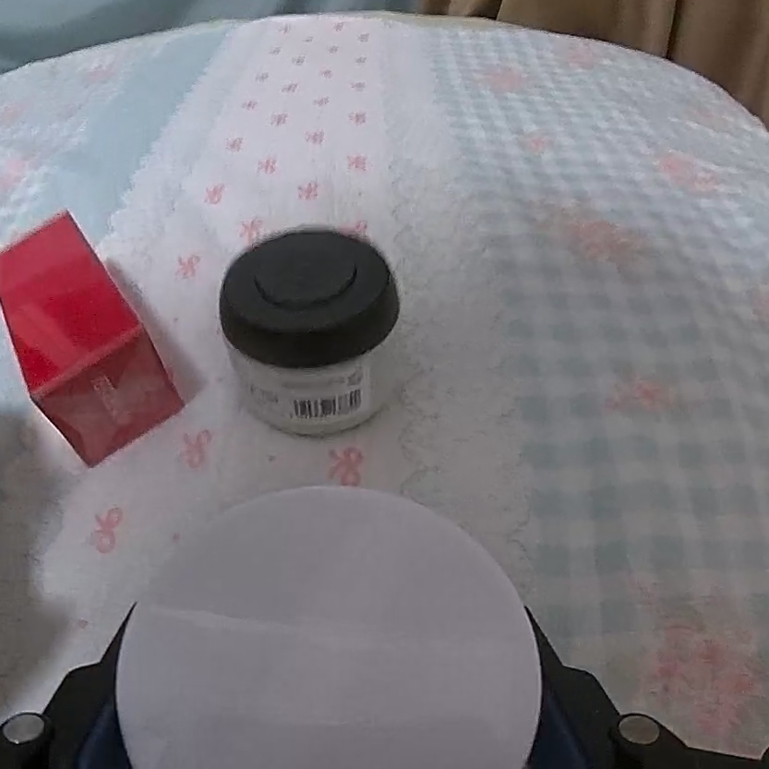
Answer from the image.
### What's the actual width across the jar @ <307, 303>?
48 mm.

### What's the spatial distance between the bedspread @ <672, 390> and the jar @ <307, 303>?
130 mm.

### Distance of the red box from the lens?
158 mm.

